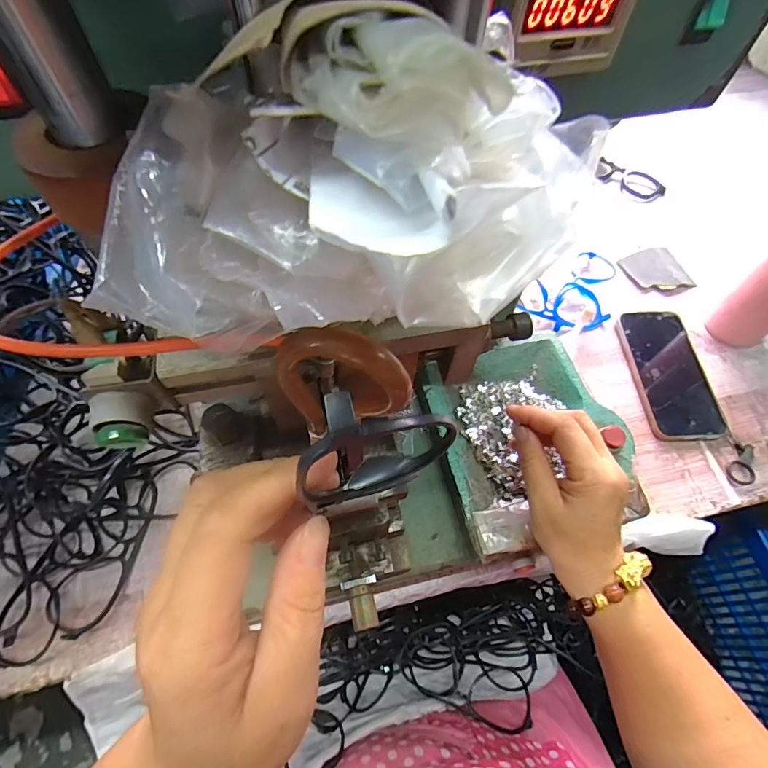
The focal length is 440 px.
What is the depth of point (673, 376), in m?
0.483
